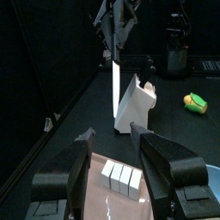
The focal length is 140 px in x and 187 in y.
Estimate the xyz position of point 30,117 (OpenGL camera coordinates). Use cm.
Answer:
(-24.3, -1.4, -40.7)

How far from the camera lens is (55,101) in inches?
19.45

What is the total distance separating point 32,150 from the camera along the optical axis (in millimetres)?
417

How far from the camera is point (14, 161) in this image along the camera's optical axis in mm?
371

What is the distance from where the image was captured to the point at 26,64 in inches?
14.94

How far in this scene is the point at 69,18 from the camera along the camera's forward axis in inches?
20.70

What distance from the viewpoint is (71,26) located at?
0.53 metres

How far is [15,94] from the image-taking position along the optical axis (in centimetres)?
36.1

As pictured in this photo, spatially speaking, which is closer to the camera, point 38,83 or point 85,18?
point 38,83

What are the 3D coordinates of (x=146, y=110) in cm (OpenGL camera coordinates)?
(10.5, 0.1, -39.2)

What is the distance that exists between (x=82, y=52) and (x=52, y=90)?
0.22 meters

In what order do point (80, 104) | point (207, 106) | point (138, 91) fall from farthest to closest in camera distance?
point (80, 104) > point (207, 106) > point (138, 91)

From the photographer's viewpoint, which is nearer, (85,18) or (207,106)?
(207,106)

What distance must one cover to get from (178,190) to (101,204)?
0.878ft

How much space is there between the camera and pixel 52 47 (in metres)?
0.46

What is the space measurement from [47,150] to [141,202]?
30.6 centimetres

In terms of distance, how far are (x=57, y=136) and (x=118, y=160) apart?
226 millimetres

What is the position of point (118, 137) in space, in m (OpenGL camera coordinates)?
(0.027, -0.062, -0.429)

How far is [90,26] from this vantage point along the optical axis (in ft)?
2.17

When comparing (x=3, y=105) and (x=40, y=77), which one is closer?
(x=3, y=105)

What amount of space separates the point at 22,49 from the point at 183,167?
43.3cm

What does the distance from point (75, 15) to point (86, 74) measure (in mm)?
197

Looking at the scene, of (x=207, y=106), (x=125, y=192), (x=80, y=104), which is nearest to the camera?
(x=125, y=192)
